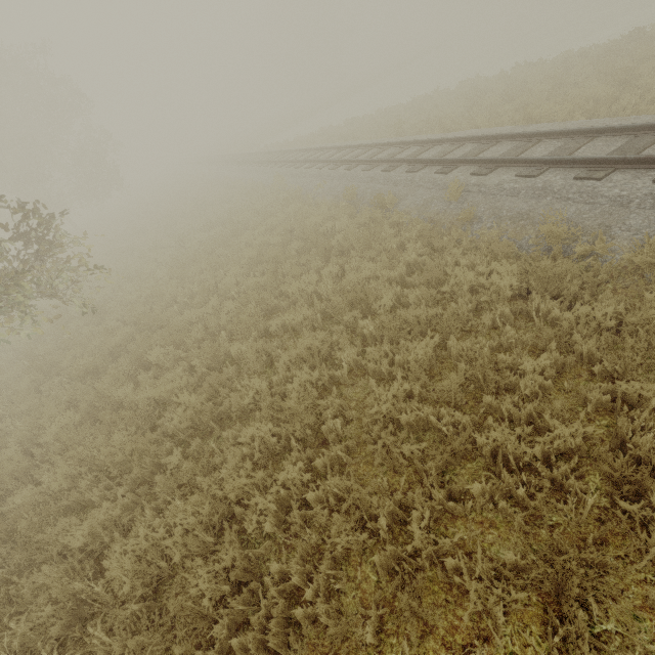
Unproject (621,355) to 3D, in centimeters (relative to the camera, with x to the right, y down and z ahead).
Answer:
(320, 31, 356)

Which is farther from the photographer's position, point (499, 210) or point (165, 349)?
point (165, 349)

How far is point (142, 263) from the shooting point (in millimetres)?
13953

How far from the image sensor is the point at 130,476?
16.9 ft

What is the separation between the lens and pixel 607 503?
3080mm

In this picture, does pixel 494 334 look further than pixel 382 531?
Yes

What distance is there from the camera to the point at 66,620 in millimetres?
3801

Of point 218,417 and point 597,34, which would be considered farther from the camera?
point 597,34

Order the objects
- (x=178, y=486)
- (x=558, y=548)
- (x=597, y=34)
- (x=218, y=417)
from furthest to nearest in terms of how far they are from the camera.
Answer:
(x=597, y=34), (x=218, y=417), (x=178, y=486), (x=558, y=548)

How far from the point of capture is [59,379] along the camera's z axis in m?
8.73

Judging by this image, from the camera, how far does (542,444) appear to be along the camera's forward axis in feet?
11.2

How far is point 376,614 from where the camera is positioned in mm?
3014

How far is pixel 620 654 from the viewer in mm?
2266

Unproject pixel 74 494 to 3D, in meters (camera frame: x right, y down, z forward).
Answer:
(-3.91, 2.58, 5.06)

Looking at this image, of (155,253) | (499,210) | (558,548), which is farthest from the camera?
(155,253)

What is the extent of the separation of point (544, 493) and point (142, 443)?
5.42 meters

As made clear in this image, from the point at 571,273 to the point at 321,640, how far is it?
5504 millimetres

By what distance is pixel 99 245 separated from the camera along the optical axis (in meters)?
21.2

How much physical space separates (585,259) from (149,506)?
7528 millimetres
